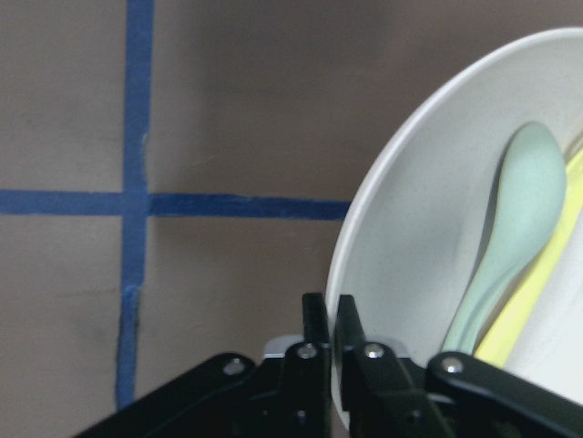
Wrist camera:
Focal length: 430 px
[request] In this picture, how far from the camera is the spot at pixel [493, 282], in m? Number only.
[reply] 0.180
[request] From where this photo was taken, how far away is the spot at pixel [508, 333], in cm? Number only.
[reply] 19.6
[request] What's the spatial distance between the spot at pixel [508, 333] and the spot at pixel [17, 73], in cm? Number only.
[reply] 23.4
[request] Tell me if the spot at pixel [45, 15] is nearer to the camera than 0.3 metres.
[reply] Yes
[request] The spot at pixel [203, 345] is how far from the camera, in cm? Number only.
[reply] 20.9
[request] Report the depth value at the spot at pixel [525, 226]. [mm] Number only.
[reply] 172
